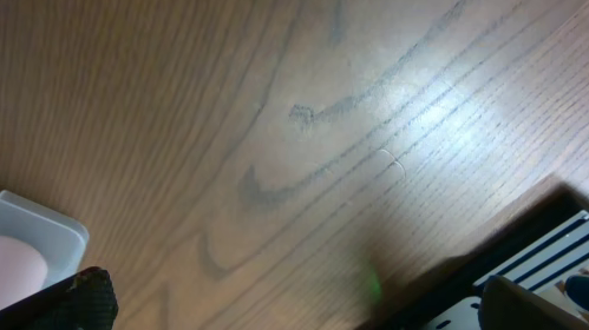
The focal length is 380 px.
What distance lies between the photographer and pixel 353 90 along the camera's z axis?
0.228 meters

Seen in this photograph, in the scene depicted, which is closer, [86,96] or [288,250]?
[86,96]

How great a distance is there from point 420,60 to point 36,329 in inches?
8.26

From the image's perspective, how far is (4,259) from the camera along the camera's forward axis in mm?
284

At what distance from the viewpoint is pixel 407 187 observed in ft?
0.902

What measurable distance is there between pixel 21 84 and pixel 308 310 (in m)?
0.295

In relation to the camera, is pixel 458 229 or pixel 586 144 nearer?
pixel 586 144

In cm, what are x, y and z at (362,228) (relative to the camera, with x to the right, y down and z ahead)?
(5.3, 4.9, 30.0)

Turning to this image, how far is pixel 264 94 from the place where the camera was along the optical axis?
0.749ft

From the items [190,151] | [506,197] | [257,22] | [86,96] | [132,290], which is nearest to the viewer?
[257,22]

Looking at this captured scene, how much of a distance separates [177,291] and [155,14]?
0.811ft

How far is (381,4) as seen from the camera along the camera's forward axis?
19.8 centimetres

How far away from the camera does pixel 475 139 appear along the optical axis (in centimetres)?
25.1

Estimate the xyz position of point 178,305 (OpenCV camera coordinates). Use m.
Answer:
(-0.109, 0.133, 0.361)

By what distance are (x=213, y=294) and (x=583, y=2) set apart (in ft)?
1.113

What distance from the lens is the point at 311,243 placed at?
310 millimetres

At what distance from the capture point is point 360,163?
0.261 meters

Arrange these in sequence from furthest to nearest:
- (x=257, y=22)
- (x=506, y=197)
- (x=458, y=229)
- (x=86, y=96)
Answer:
(x=458, y=229) > (x=506, y=197) > (x=86, y=96) > (x=257, y=22)

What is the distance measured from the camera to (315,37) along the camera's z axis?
208mm

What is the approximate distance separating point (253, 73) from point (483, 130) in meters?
0.151

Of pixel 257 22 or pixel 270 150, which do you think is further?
pixel 270 150

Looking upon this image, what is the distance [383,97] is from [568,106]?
11.7cm

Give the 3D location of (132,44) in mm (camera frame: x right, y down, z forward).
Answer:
(-89, -66, 208)
